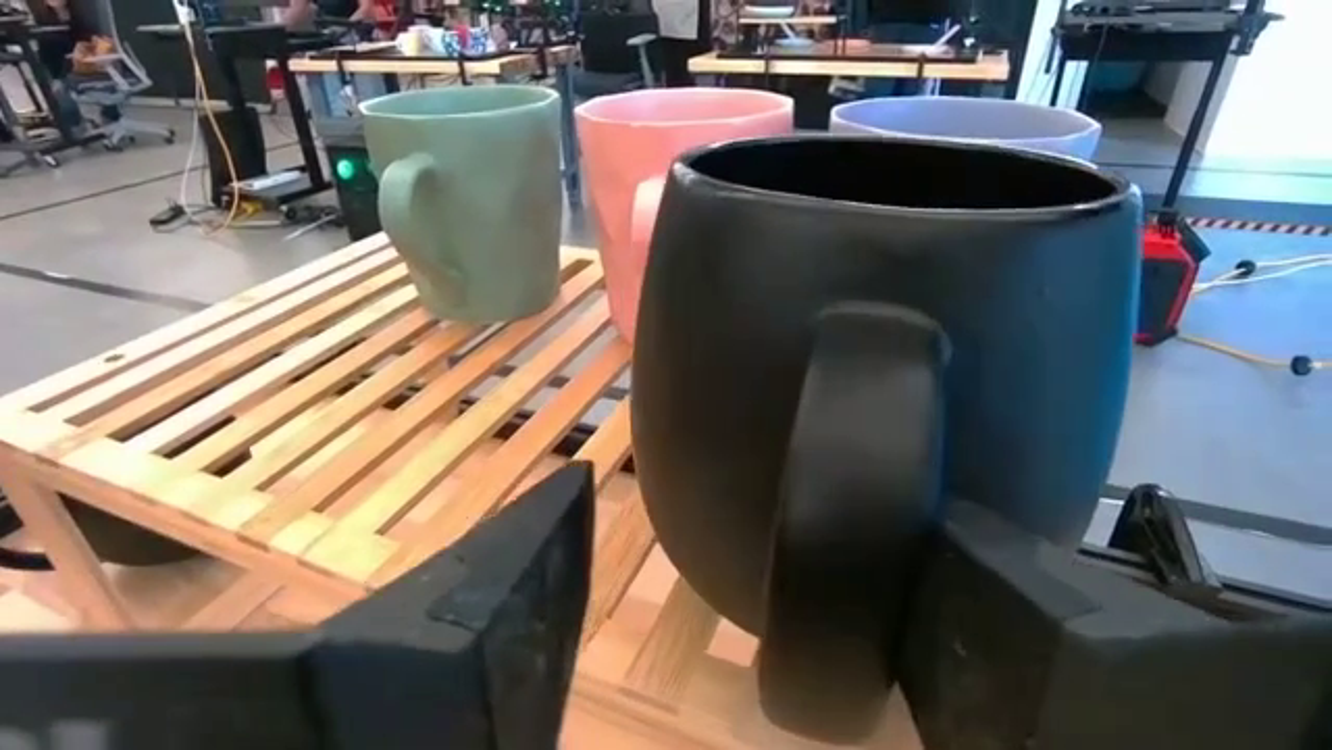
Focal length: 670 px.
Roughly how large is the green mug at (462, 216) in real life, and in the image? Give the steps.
True size ≈ 11.5 cm
Endpoints: (459, 88), (465, 320)
Size in the image = √((465 - 459)² + (320 - 88)²) = 232 px
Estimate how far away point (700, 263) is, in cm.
9.9
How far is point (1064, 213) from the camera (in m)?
0.087
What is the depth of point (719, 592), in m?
0.116
